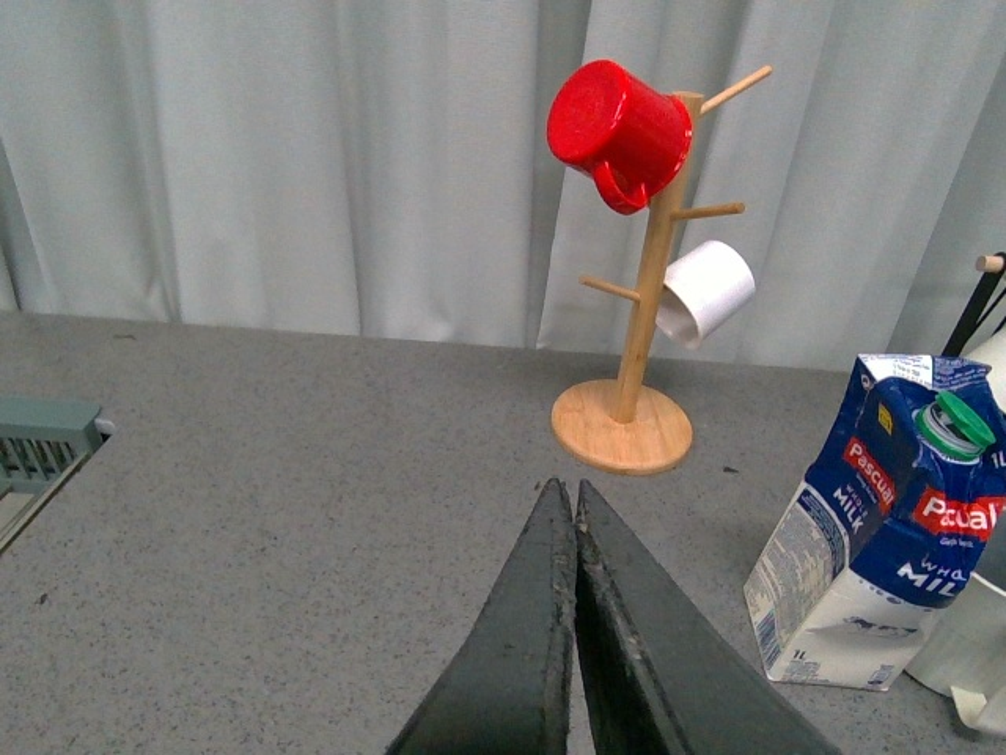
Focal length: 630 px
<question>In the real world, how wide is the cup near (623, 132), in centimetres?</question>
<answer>9.1 centimetres</answer>
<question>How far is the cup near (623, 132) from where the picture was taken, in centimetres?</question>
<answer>38.2 centimetres</answer>
